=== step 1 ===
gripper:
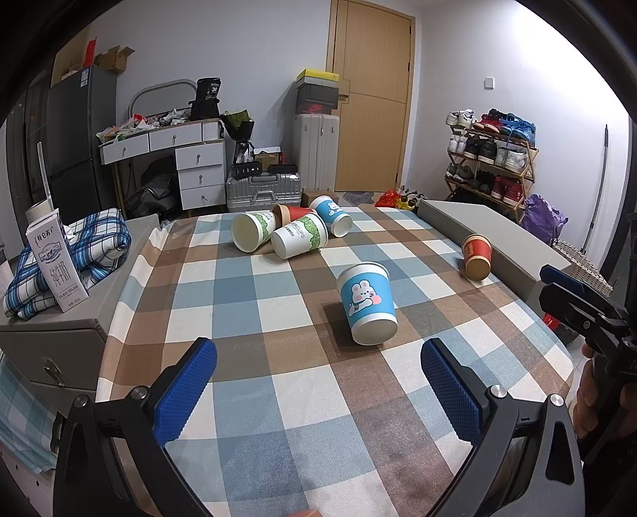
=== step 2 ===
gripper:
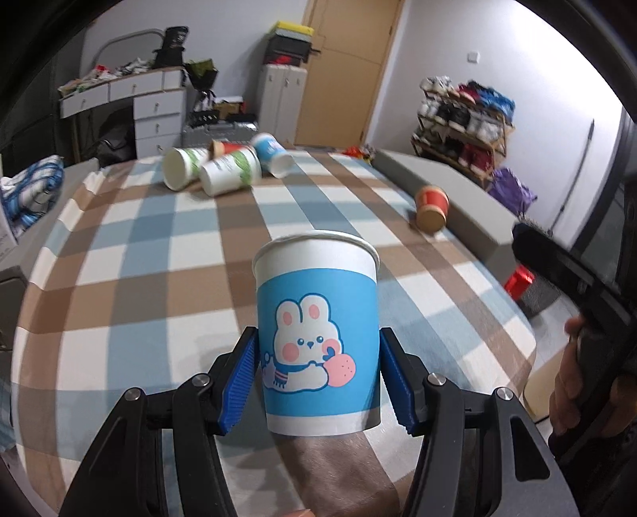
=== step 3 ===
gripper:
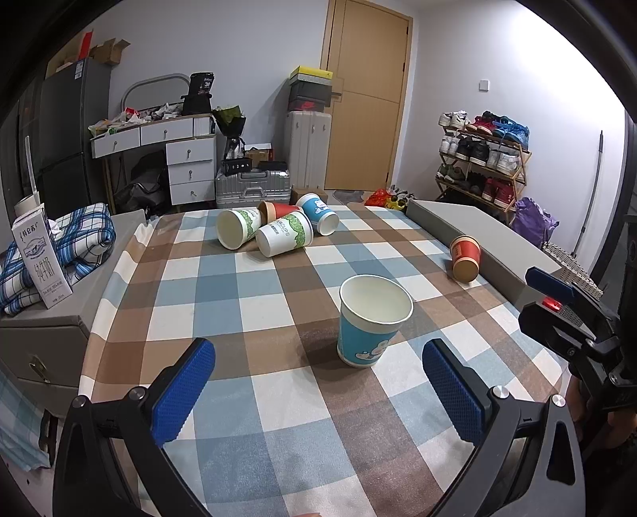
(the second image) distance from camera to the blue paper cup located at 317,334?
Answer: 9.0cm
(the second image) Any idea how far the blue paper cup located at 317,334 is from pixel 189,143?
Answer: 150.1cm
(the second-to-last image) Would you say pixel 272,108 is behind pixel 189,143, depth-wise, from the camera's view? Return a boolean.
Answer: True
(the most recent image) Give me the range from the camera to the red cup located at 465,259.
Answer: 39.5cm
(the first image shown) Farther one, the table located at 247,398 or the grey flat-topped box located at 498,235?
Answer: The grey flat-topped box
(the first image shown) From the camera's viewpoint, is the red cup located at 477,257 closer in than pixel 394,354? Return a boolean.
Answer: False
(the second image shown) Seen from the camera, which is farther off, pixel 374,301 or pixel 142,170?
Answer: Pixel 142,170
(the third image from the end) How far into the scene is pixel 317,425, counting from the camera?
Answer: 19.2cm
